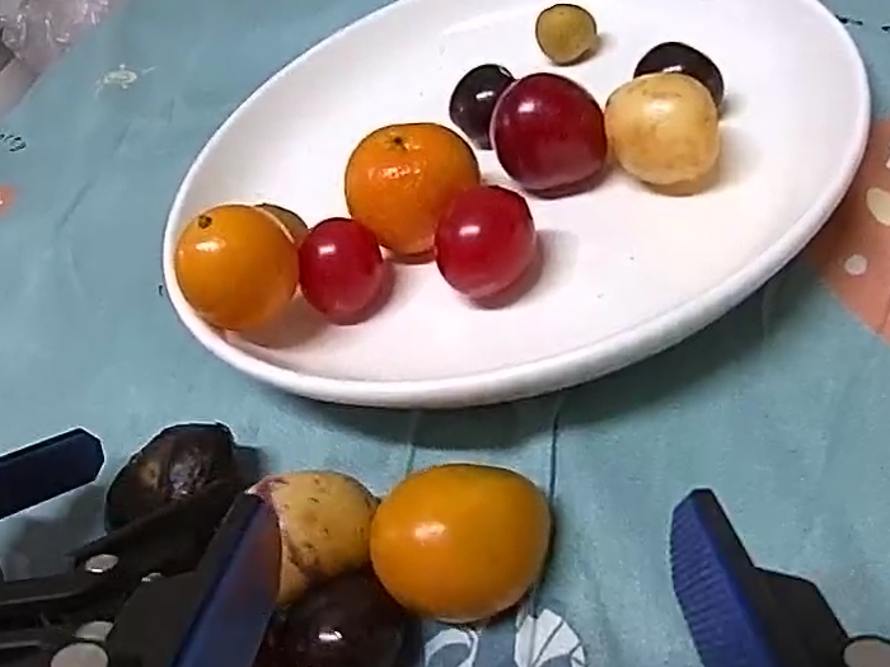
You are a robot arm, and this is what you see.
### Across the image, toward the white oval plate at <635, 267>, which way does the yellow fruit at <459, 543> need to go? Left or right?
right

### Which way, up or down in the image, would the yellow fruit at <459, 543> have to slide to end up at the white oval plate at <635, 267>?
up

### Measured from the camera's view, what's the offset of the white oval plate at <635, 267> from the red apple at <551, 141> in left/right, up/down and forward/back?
2.4 centimeters right, 4.1 centimeters down and 1.4 centimeters back

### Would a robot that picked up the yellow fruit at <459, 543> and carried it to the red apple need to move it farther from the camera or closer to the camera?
farther

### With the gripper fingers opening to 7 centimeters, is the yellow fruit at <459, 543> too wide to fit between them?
no

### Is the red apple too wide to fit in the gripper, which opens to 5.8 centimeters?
no

